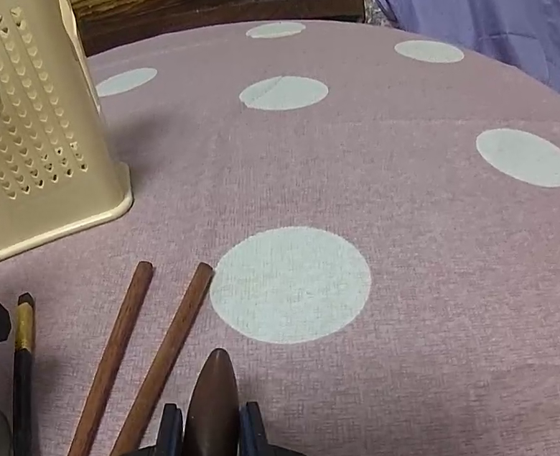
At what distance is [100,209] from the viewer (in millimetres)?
239

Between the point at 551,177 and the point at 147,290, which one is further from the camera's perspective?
the point at 551,177

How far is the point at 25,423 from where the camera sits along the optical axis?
14.1 cm

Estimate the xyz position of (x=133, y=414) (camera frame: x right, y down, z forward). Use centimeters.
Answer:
(-5.3, 6.8, 14.5)

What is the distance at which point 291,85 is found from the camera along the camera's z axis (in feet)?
1.164

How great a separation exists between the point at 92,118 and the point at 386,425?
7.69 inches

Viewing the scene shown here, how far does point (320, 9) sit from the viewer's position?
665mm

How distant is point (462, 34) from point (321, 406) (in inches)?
26.17

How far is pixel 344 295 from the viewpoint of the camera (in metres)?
0.184

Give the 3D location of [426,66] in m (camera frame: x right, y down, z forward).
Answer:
(0.138, -0.151, 0.374)

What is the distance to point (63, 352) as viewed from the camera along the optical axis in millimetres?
172

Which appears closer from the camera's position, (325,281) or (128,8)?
(325,281)

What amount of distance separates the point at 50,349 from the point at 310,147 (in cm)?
19.1

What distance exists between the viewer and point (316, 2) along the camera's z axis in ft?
2.156

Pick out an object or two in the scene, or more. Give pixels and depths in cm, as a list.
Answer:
- tablecloth (460, 287): 18.1 cm

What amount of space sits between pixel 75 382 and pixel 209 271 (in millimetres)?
77

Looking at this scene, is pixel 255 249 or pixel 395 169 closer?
pixel 255 249

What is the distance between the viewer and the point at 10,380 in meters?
0.162
